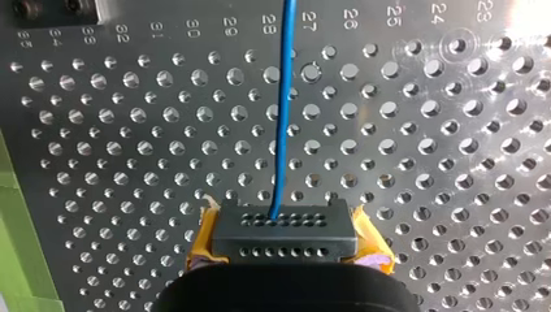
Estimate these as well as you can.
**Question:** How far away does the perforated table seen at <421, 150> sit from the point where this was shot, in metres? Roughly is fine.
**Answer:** Close to 0.21 metres.

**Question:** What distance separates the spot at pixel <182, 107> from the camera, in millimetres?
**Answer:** I'd say 220 millimetres.

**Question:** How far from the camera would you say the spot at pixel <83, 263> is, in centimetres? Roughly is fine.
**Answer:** About 28 centimetres from the camera.

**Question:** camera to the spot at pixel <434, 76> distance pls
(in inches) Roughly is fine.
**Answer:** The camera is 8 inches from the spot at pixel <434, 76>.

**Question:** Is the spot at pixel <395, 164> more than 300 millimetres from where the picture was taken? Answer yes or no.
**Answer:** No

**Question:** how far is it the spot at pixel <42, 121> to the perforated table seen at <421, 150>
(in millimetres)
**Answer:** Close to 222 millimetres.

